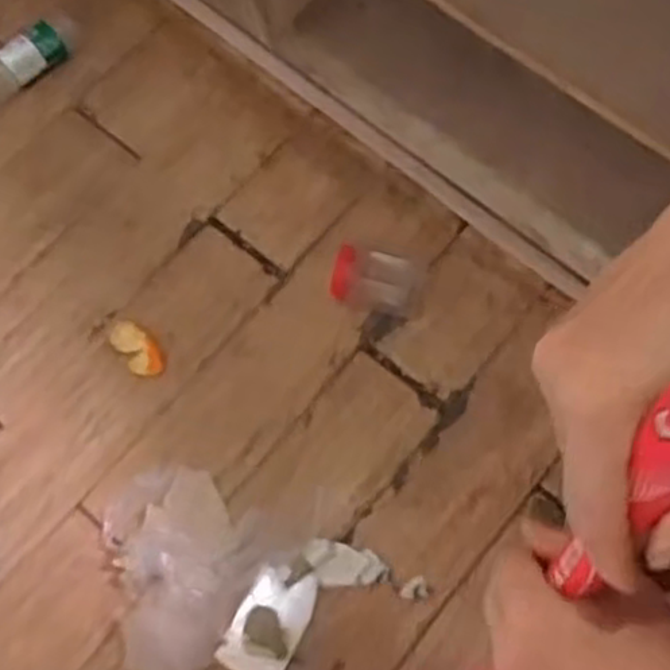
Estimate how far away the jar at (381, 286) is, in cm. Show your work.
Opposite edges: (331, 271), (419, 293)
Real size ≈ 11.9 cm
Apparent size = √((419 - 331)² + (293 - 271)²) = 91 px
Focal length ≈ 950 px
Depth = focal length · real size / apparent size = 950 · 11.9 / 91 = 124.2 cm
